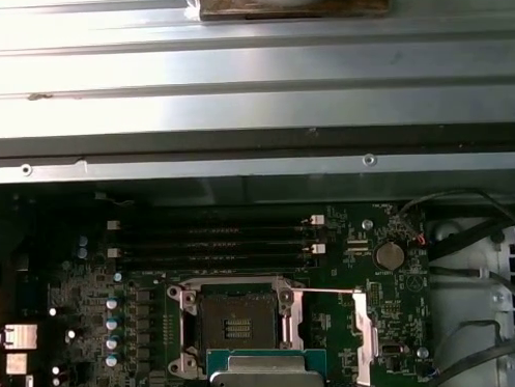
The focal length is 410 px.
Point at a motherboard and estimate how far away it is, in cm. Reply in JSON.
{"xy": [152, 288], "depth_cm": 30.8}
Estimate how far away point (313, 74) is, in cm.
33.3
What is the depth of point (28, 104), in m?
0.340
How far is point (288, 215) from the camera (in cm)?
30.7
